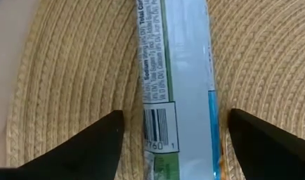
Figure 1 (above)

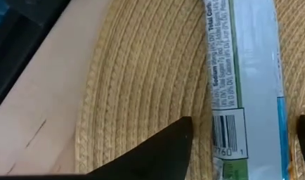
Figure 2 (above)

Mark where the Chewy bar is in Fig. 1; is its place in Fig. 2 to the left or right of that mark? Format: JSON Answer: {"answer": "right"}
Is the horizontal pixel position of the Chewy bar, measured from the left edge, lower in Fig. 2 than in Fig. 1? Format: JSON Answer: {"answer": "no"}
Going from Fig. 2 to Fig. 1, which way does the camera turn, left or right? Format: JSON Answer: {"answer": "right"}
